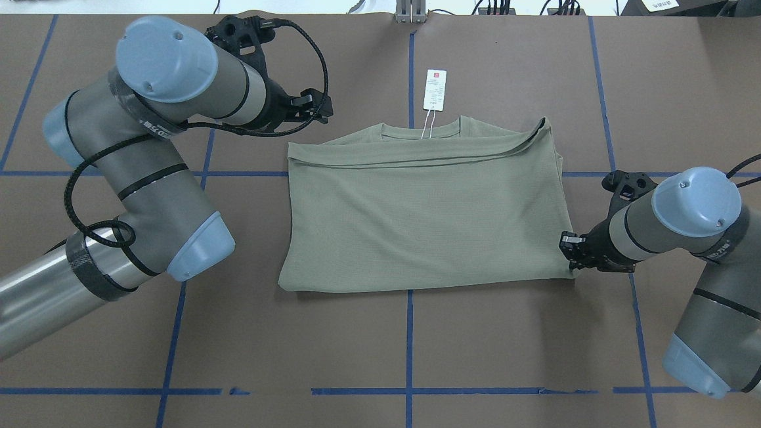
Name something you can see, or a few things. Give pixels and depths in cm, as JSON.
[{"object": "aluminium frame post", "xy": [410, 8], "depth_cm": 99.4}]
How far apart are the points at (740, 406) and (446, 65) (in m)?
0.834
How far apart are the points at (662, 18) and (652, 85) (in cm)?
19.2
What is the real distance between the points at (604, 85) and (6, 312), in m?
1.031
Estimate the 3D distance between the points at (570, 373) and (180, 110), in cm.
68.2
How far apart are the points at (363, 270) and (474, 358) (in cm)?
24.5
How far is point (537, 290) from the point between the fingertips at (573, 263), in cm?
7.9
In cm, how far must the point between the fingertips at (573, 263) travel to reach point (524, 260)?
8.5
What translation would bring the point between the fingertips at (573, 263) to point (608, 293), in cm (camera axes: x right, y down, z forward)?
6.6, 5.4, 1.1
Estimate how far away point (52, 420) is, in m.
0.735
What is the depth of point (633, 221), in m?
0.571
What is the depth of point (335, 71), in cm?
98.4
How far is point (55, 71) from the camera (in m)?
0.979
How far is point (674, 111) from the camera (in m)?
0.955
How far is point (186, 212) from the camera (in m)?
0.480
